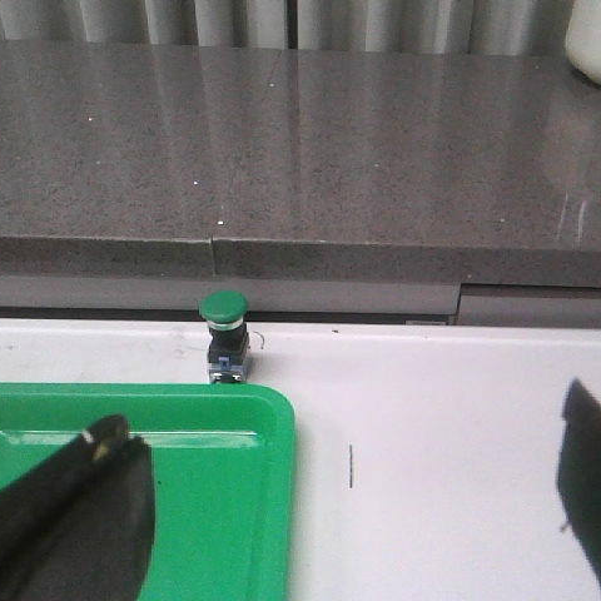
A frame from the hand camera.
To be in line with the green button at <226, 306>, the fingertips should slide 0.09 metres left.
The forward distance from the fingertips along the approach axis to the green button at <226, 306> is 0.35 metres.
